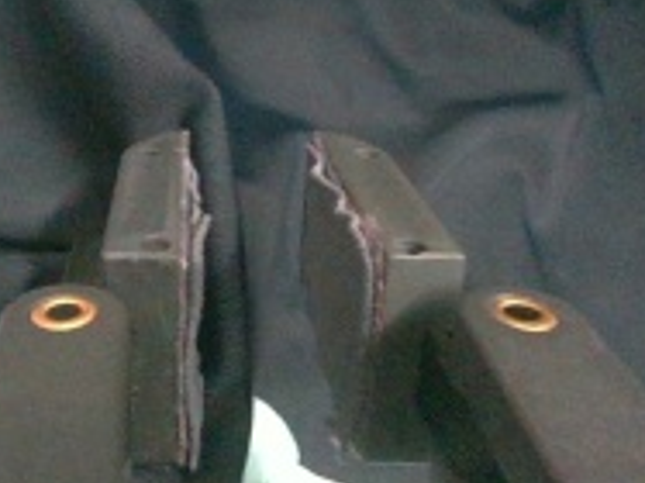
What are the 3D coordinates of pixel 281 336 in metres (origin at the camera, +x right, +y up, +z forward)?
(-0.009, -0.019, 0.158)

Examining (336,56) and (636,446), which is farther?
(336,56)

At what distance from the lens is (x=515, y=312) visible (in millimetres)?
80

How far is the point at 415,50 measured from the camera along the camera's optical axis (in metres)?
0.195

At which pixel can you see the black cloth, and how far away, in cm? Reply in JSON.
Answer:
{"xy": [412, 18], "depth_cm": 19.8}

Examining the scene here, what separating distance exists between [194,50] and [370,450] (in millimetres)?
111

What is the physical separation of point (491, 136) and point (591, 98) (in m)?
0.041

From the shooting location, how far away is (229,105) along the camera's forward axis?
0.561 feet

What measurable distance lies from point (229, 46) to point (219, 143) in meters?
0.030

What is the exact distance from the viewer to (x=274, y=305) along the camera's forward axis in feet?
0.525

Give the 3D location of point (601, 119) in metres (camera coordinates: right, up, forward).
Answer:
(0.075, 0.034, 0.219)

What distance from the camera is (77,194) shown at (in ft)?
0.478

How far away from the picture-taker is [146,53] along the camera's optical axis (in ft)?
0.511

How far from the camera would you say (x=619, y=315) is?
0.195 meters

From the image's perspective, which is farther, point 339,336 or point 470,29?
point 470,29

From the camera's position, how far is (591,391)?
0.225 ft

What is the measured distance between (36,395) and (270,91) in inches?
4.94

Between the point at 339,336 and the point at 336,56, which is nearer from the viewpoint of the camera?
the point at 339,336
